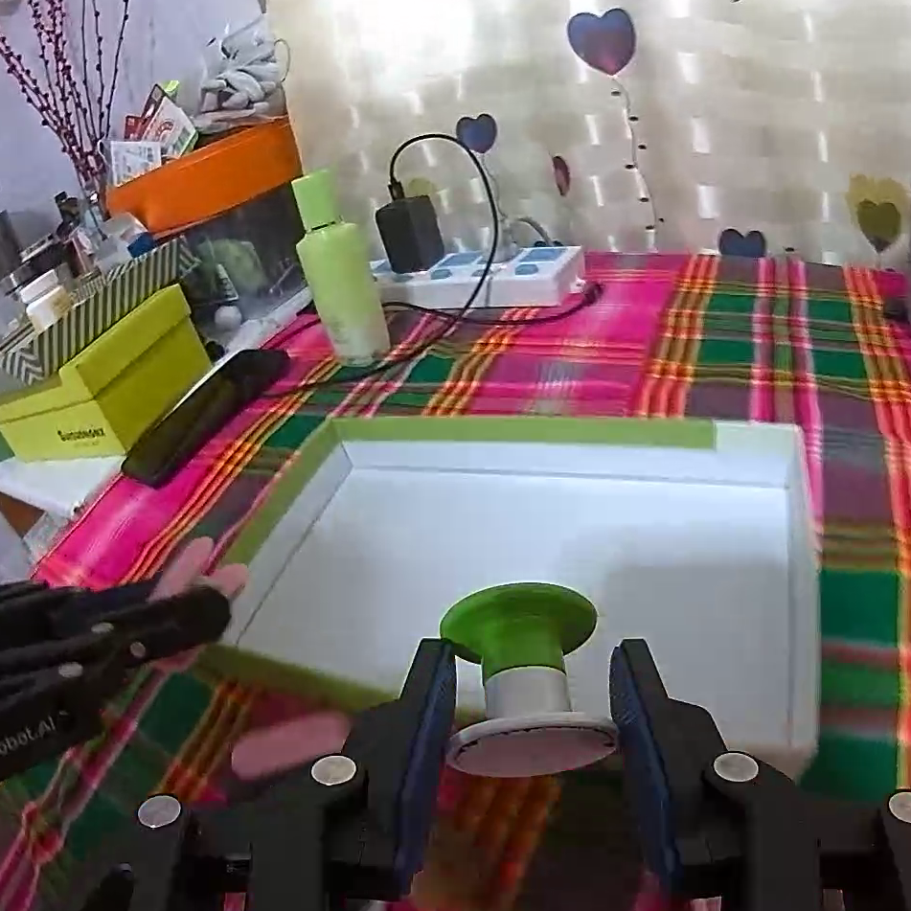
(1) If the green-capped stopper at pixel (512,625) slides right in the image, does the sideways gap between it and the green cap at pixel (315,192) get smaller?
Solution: no
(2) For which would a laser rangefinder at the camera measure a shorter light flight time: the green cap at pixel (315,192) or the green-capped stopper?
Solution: the green-capped stopper
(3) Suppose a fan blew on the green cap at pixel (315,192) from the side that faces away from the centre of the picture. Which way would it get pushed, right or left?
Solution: right
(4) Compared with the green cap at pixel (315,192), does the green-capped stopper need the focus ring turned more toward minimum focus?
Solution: yes
